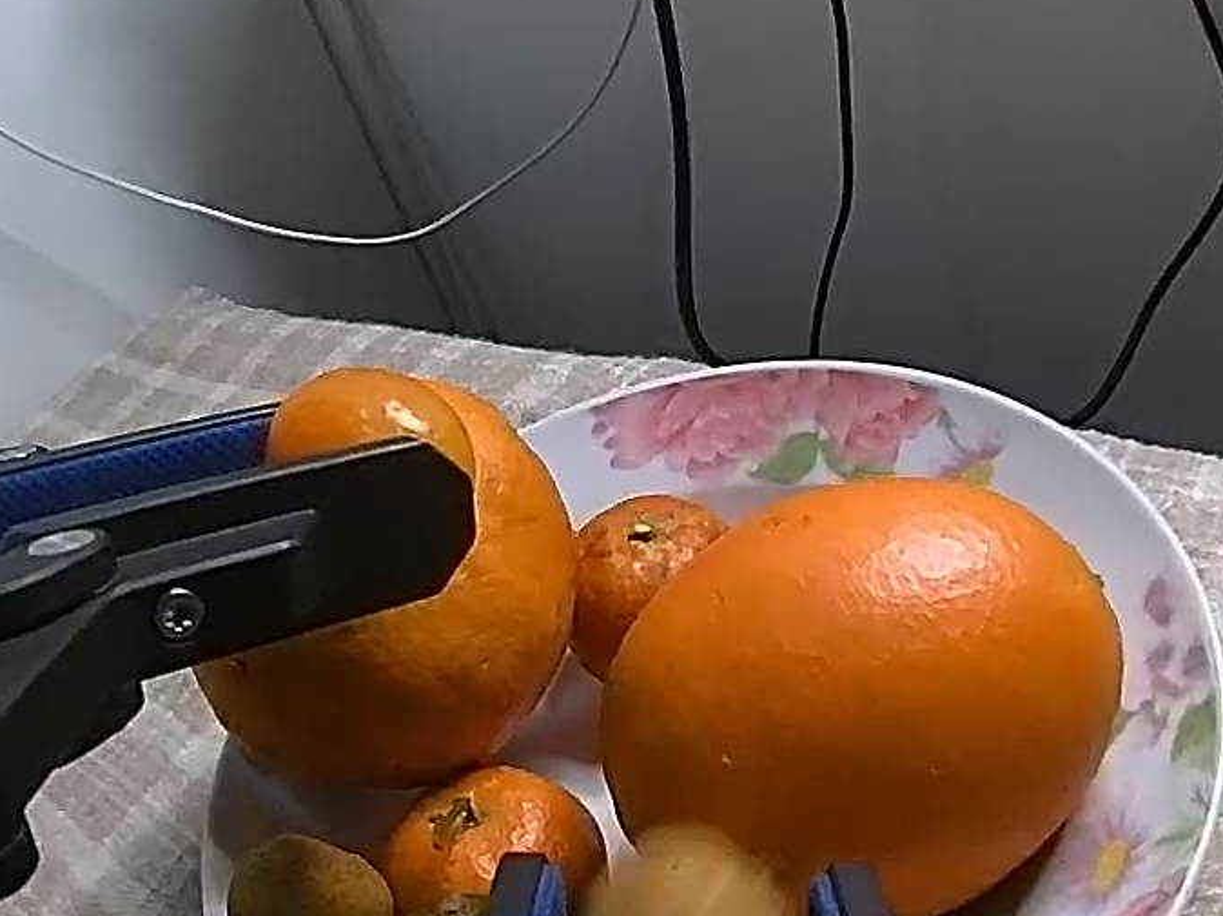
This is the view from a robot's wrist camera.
Planning a pinch grasp on the large orange at pixel 880,672: how wide is it? (in centimeters) Tell me briefly. -> Approximately 6.5 cm.
Could you figure out which of the large orange at pixel 880,672 and the kiwi at pixel 305,902 is farther away? Tell me briefly. -> The kiwi, by depth.
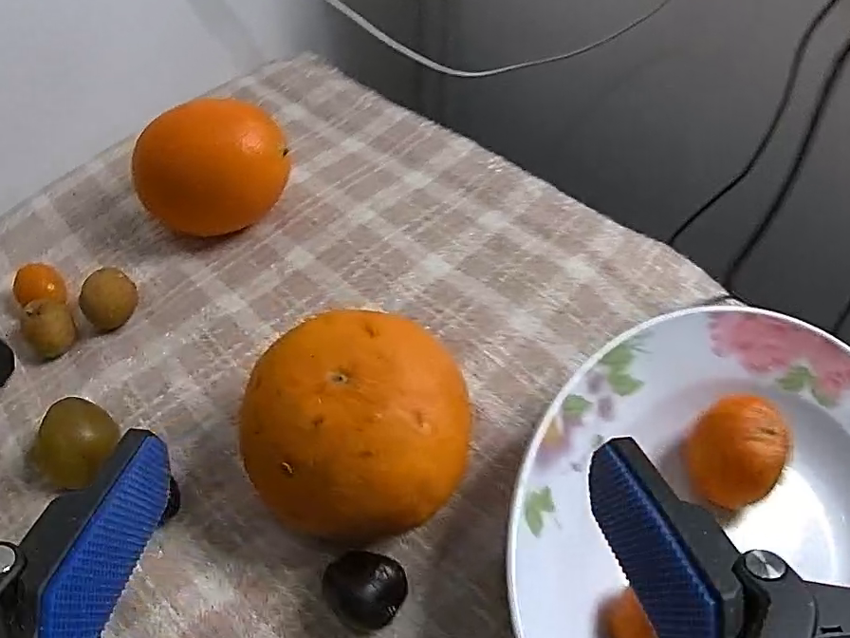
Could you figure out which of the large orange at pixel 357,404 and the floral plate is farther away? Tell me briefly. -> The floral plate, by depth.
